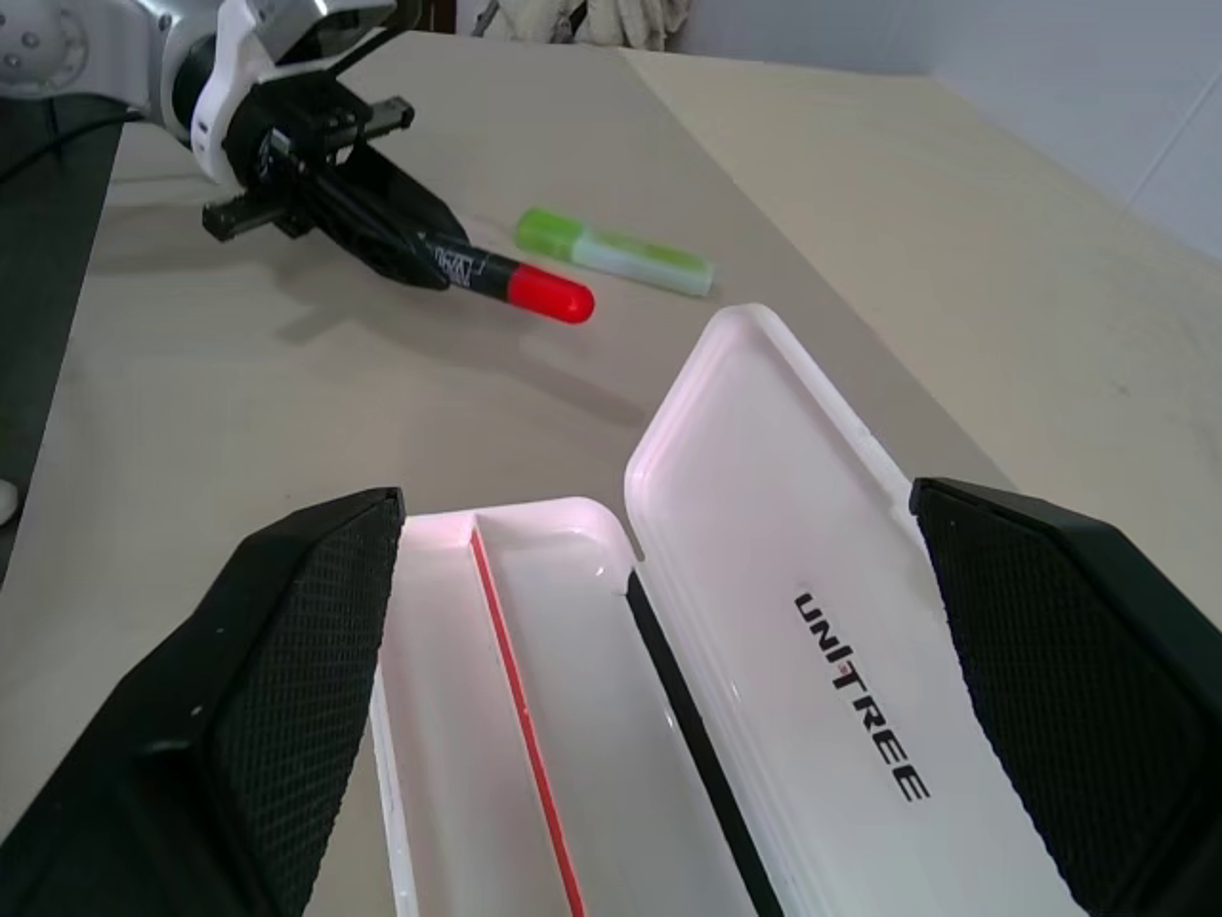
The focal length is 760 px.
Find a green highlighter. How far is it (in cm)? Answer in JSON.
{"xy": [548, 234], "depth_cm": 43.0}
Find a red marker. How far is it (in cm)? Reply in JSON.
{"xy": [472, 268], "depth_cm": 30.7}
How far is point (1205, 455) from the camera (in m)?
0.45
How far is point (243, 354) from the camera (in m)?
0.32
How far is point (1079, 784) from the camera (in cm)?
6.8
